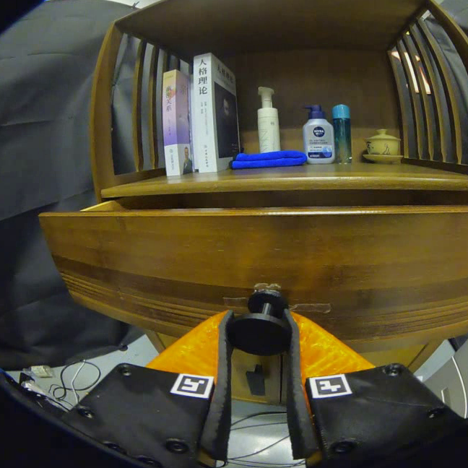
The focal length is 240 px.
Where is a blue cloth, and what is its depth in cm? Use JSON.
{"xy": [289, 158], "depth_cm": 41.9}
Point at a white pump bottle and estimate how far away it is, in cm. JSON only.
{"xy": [269, 138], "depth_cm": 45.6}
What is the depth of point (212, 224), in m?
0.143
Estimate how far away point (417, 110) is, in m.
0.373
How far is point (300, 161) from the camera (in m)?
0.415
